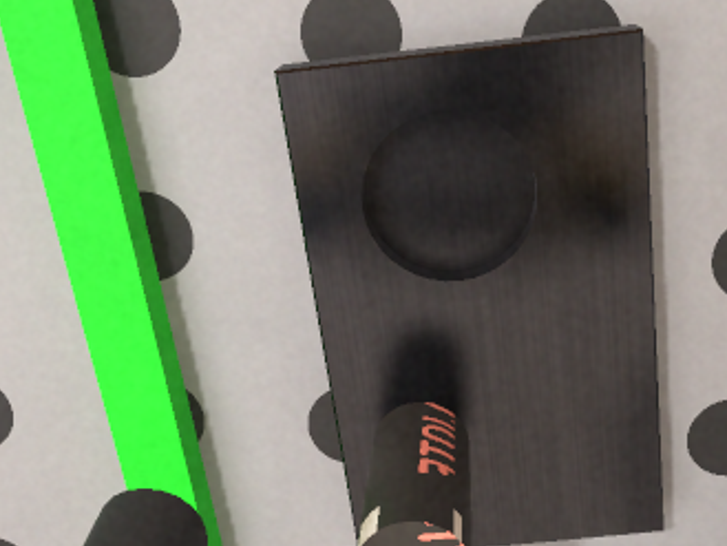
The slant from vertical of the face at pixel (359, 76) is 88°.
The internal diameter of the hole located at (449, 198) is 0.030 m.
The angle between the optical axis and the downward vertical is 20°.
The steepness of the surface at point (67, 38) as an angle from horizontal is 1°.
